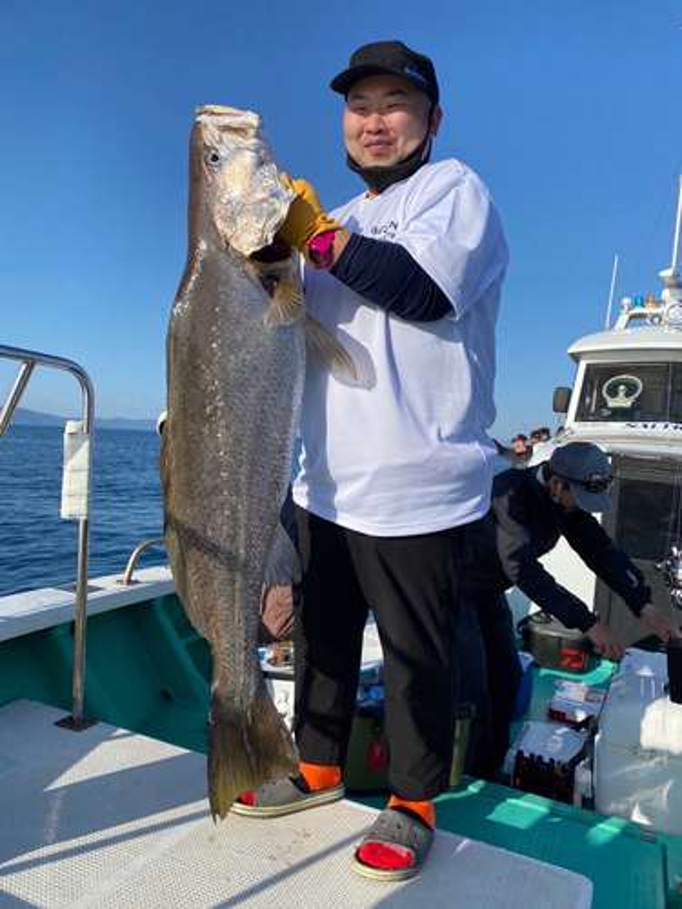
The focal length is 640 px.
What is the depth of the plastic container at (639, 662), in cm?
381.6
